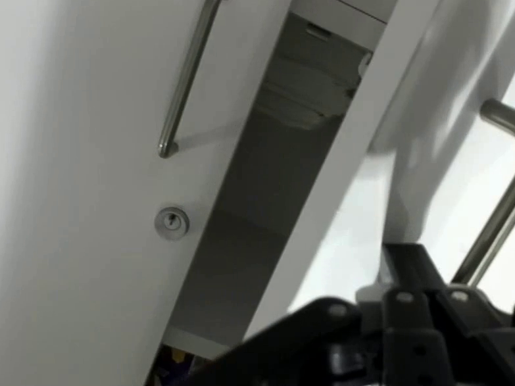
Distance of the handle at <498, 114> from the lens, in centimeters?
Around 15.9 cm.

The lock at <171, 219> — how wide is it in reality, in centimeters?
Roughly 2.4 cm.

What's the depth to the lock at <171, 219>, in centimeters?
I'd estimate 32.4 cm.

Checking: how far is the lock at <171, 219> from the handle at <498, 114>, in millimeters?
Roughly 230 mm.

